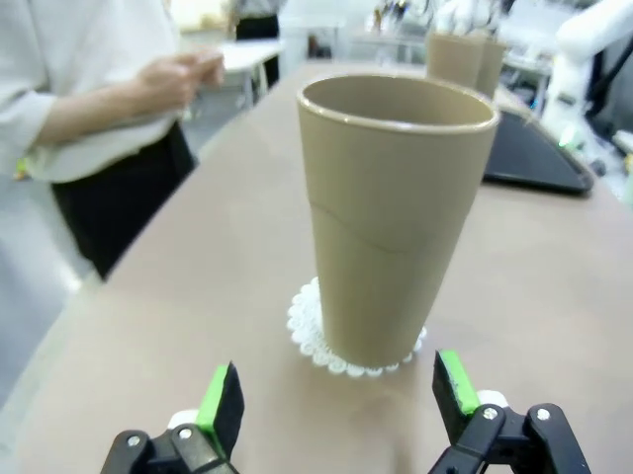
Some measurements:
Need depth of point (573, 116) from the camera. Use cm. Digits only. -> 77.1
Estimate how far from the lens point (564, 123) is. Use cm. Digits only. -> 79.3
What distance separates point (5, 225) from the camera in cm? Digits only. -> 189.8
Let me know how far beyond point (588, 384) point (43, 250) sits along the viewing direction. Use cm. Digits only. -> 148.6
